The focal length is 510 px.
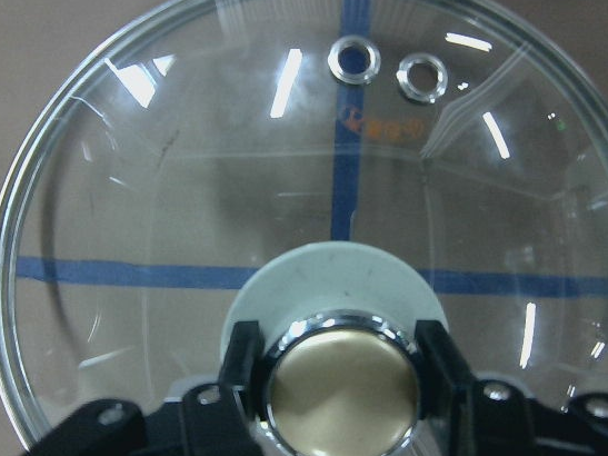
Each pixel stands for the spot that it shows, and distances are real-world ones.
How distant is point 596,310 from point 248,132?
6.20 inches

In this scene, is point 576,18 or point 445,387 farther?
point 576,18

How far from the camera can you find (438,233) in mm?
208

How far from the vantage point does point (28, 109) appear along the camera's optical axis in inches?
7.55

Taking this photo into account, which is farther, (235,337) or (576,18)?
(576,18)

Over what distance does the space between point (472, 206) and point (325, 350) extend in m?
0.106

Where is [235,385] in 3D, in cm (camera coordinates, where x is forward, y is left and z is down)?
(12.3, 1.6, 3.8)

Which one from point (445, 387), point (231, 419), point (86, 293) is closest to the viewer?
point (231, 419)

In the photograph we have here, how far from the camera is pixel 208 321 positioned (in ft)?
0.692

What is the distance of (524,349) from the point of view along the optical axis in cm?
21.7

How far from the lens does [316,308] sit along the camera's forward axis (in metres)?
0.148

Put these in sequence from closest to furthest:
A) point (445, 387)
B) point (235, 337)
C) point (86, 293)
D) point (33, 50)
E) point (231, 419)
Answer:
point (231, 419)
point (445, 387)
point (235, 337)
point (33, 50)
point (86, 293)

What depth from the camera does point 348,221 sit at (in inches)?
8.14

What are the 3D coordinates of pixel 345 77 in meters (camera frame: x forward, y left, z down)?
(0.195, -0.016, -0.057)

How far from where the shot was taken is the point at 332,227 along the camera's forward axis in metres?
0.206

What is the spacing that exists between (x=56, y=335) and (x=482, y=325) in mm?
177

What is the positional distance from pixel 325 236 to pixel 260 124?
0.167 ft

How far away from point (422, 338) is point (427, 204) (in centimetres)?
7.9

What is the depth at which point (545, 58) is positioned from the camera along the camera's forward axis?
0.620 ft

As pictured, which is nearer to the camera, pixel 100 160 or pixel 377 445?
pixel 377 445

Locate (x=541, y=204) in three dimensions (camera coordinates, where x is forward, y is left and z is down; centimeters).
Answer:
(20.5, -9.4, -0.9)

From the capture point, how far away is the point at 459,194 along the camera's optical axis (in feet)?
0.676

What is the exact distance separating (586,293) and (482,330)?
0.043m
